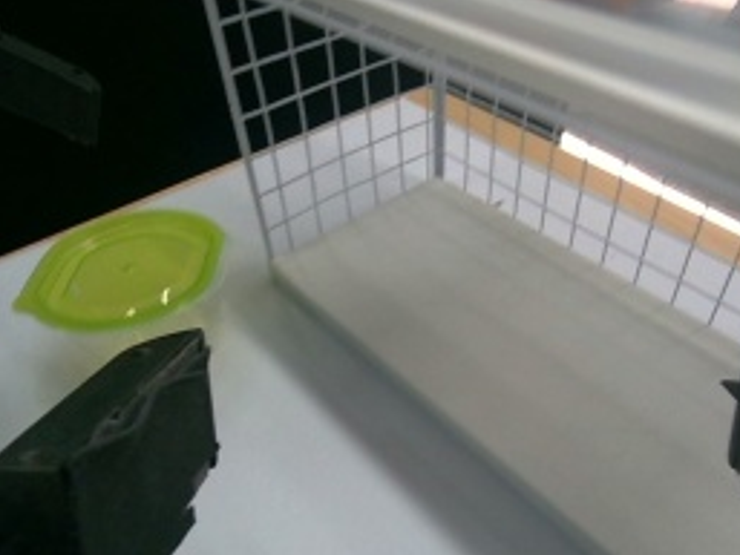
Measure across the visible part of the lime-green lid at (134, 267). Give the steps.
Physical span ~ 11.1 cm
Opposite edges: (20, 290), (221, 250)
Apparent span = sqrt((221 - 20)**2 + (290 - 250)**2) = 205 px
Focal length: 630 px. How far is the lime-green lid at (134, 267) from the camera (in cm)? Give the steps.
Distance from the camera = focal length * physical span / apparent span = 630 * 11.1 / 205 = 34.1 cm
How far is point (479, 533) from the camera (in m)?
0.289
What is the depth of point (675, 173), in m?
0.155
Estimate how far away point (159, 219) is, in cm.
38.0
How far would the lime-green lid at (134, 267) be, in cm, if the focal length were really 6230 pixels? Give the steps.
Distance from the camera = focal length * physical span / apparent span = 6230 * 11.1 / 205 = 337.3 cm
